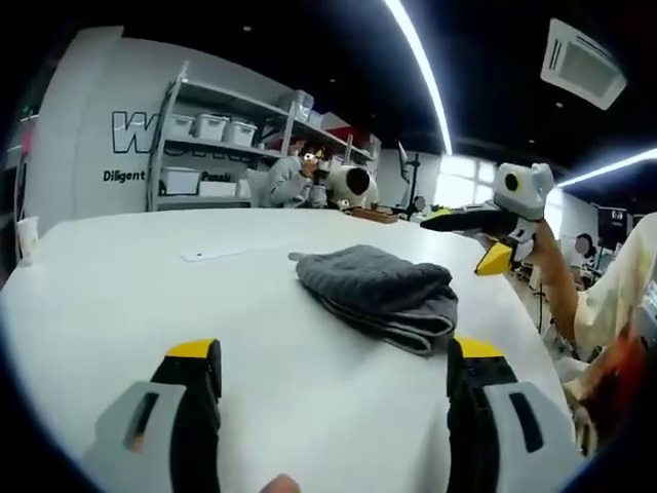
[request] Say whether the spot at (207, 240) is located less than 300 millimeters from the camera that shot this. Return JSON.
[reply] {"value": false}
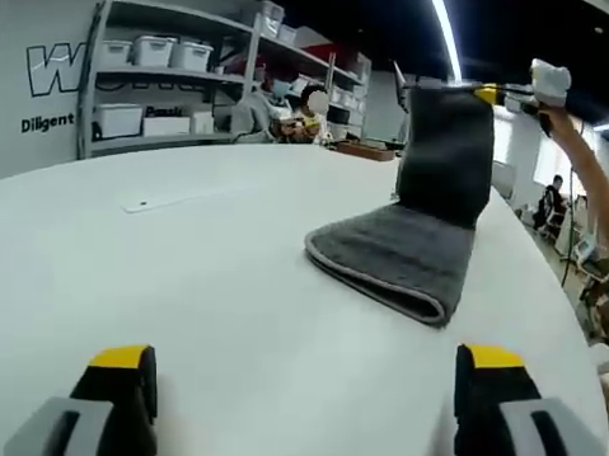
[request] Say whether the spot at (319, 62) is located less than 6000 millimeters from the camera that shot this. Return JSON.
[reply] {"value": true}
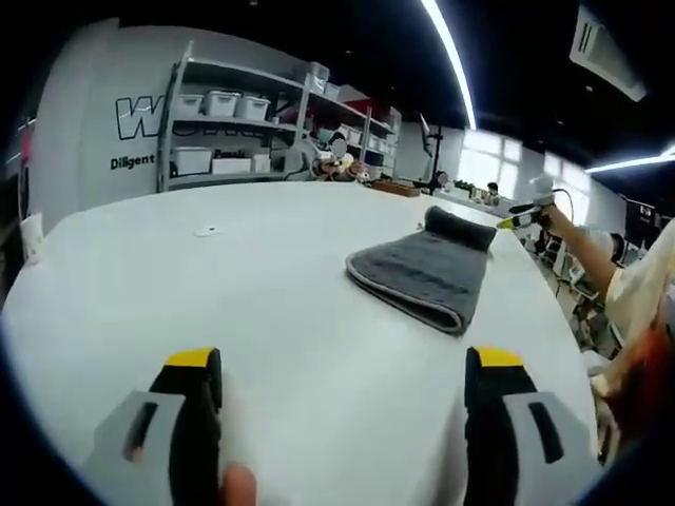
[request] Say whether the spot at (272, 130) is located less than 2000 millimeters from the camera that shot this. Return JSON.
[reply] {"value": false}
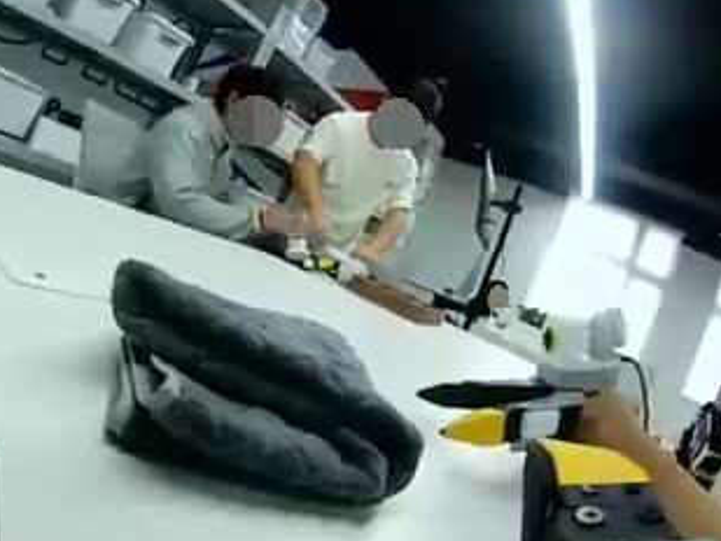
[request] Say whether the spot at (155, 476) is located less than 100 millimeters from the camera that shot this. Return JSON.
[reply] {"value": false}
